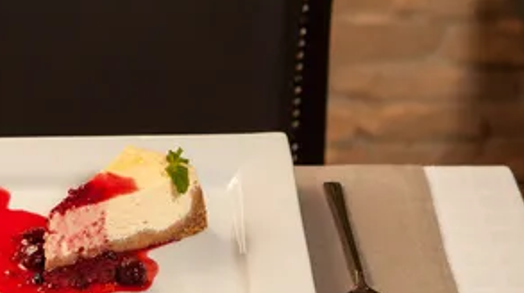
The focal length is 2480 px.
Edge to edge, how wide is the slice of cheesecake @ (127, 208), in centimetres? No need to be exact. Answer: Approximately 6 cm.
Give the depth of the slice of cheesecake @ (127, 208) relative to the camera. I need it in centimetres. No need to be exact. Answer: Approximately 174 cm.
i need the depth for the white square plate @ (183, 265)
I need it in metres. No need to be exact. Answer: Approximately 1.74 m.
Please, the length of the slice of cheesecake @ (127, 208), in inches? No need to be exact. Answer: Approximately 5 in.
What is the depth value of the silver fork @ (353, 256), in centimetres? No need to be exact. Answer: Approximately 179 cm.
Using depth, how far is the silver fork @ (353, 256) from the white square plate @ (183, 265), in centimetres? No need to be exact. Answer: Approximately 14 cm.
